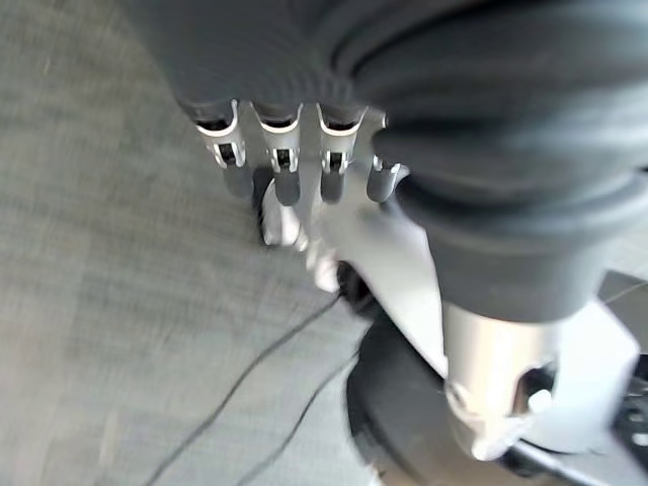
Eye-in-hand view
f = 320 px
**Question:** How far is the spot at (44, 447) from me, looking through this camera? Round it.
**Answer:** 29 in.

**Question:** The spot at (233, 18) — depth? Round it.
**Answer:** 3 in.

**Question:** If I'm looking through this camera, how far away is the spot at (88, 170)? Round it.
**Answer:** 25 in.

**Question:** Tell me how far into the scene the spot at (346, 69) sits, measured from the camera. Round it.
**Answer:** 3 in.

**Question:** Is the spot at (27, 97) less than 40 in from the camera? (yes/no)
**Answer:** Yes.

